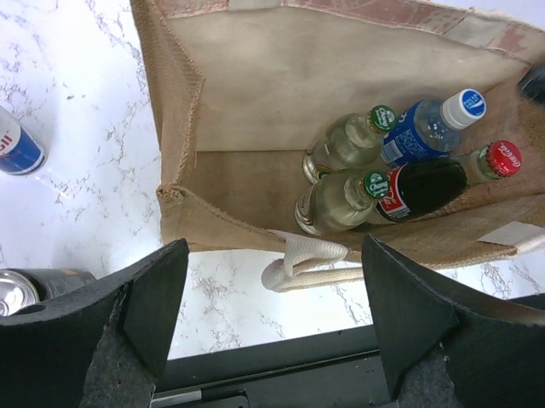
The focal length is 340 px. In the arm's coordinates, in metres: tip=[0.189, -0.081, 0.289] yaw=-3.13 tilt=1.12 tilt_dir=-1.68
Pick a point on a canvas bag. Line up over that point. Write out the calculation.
Canvas bag: at (250, 76)
Where the gripper would land: (222, 270)
Offset right in the image ≈ 0.007 m
Offset up in the image ≈ 0.171 m
Image right, in the arm's axes = (cos(yaw), sin(yaw)) = (cos(-3.13), sin(-3.13)) = (-1.000, -0.012)
Image up, in the arm's axes = (-sin(yaw), cos(yaw)) = (0.012, -1.000)
Move = offset right × image right + offset up × image up = 0.007 × (-1.000, -0.012) + 0.171 × (0.012, -1.000) = (-0.005, -0.171) m
New position = tip + move = (0.189, -0.081) + (-0.005, -0.171) = (0.184, -0.252) m
Distance to move = √((-0.005)² + (-0.171)²) = 0.171 m
Lined up before the move (within 0.02 m)? 0.171 ≥ 0.02, so no
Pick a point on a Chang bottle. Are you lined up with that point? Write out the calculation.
Chang bottle: at (334, 206)
Where the gripper would land: (222, 270)
Offset right in the image ≈ 0.098 m
Offset up in the image ≈ 0.059 m
Image right, in the arm's axes = (cos(yaw), sin(yaw)) = (cos(-3.13), sin(-3.13)) = (-1.000, -0.012)
Image up, in the arm's axes = (-sin(yaw), cos(yaw)) = (0.012, -1.000)
Move = offset right × image right + offset up × image up = 0.098 × (-1.000, -0.012) + 0.059 × (0.012, -1.000) = (-0.097, -0.060) m
New position = tip + move = (0.189, -0.081) + (-0.097, -0.060) = (0.092, -0.141) m
Distance to move = √((-0.097)² + (-0.060)²) = 0.114 m
Lined up (within 0.02 m)? 0.114 ≥ 0.02, so no
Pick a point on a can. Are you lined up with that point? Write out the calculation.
Can: at (21, 155)
Where the gripper would land: (222, 270)
Offset right in the image ≈ -0.216 m
Offset up in the image ≈ 0.115 m
Image right, in the arm's axes = (cos(yaw), sin(yaw)) = (cos(-3.13), sin(-3.13)) = (-1.000, -0.012)
Image up, in the arm's axes = (-sin(yaw), cos(yaw)) = (0.012, -1.000)
Move = offset right × image right + offset up × image up = -0.216 × (-1.000, -0.012) + 0.115 × (0.012, -1.000) = (0.217, -0.112) m
New position = tip + move = (0.189, -0.081) + (0.217, -0.112) = (0.406, -0.193) m
Distance to move = √(0.217² + (-0.112)²) = 0.244 m
Lined up (within 0.02 m)? 0.244 ≥ 0.02, so no
